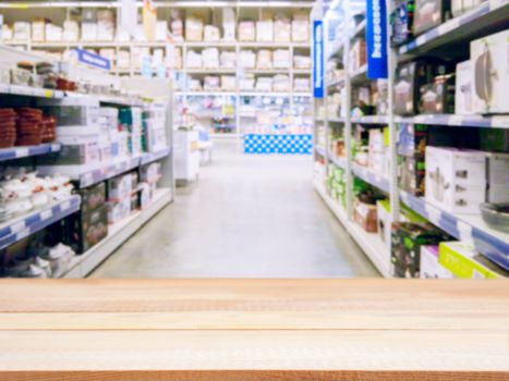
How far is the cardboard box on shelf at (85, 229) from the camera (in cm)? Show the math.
Endpoints: (82, 208), (82, 253)
Real span ≈ 27.7 cm
Span in the image = 253 - 208 = 45 px
Focal length ≈ 550 px
Distance from the camera = focal length × real span / span in the image = 550 × 27.7 / 45 = 338.6 cm
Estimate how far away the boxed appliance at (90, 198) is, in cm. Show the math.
Endpoints: (104, 182), (83, 211)
Real span ≈ 23.8 cm
Span in the image = √((104 - 83)² + (211 - 182)²) = 36 px
Distance from the camera = focal length × real span / span in the image = 550 × 23.8 / 36 = 363.6 cm
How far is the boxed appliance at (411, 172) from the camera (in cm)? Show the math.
Endpoints: (415, 156), (415, 194)
Real span ≈ 19.3 cm
Span in the image = 194 - 156 = 38 px
Distance from the camera = focal length × real span / span in the image = 550 × 19.3 / 38 = 279.3 cm
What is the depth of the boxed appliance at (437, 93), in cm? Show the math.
Endpoints: (438, 75), (438, 113)
Real span ≈ 17.1 cm
Span in the image = 113 - 75 = 38 px
Distance from the camera = focal length × real span / span in the image = 550 × 17.1 / 38 = 247.5 cm
